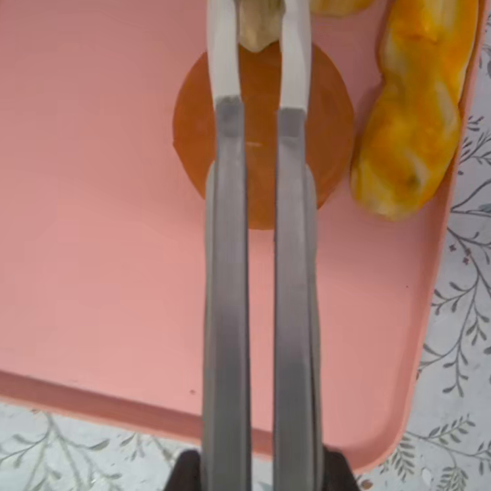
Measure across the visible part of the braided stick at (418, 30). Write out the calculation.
Physical size ≈ 4.9 cm
Edges: (385, 23), (475, 43)
Size in the image = sqrt((475 - 385)^2 + (43 - 23)^2) = 92 px
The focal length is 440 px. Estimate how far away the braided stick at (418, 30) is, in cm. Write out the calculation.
Depth = focal length * physical size / size in the image = 440 * 4.9 / 92 = 23.4 cm
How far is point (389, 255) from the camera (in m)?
0.254
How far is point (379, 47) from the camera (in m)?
0.255
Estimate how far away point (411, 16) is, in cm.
24.4
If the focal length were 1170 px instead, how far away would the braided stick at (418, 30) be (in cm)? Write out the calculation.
Depth = focal length * physical size / size in the image = 1170 * 4.9 / 92 = 62.3 cm
